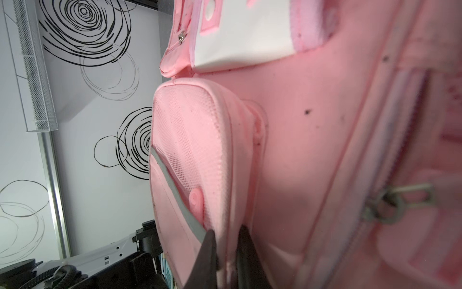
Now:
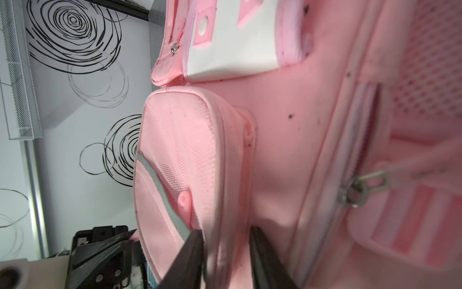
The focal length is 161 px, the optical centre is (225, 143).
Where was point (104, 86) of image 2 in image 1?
[116, 78]
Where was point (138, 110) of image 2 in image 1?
[149, 103]
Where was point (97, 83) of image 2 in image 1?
[108, 75]
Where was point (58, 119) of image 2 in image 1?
[72, 112]
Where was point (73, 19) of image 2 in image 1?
[83, 11]
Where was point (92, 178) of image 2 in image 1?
[106, 170]
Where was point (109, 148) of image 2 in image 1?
[122, 141]
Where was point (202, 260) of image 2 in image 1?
moved
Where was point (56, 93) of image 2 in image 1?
[70, 86]
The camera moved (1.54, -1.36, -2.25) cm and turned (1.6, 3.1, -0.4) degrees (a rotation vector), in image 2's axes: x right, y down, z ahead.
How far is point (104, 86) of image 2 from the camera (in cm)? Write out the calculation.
Match in image 1: (116, 78)
Lens distortion: small
Corrected for the turn = (116, 78) rotated by (-1.6, -3.1, 0.4) degrees = (105, 80)
Disparity in y = 80 - 86 = -6 px, too small to triangulate
Depth ≈ 65.2 cm
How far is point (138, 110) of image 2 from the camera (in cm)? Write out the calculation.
Match in image 1: (149, 103)
Lens distortion: small
Corrected for the turn = (149, 103) rotated by (-1.6, -3.1, 0.4) degrees = (139, 106)
Disparity in y = 106 - 110 = -4 px, too small to triangulate
Depth ≈ 72.6 cm
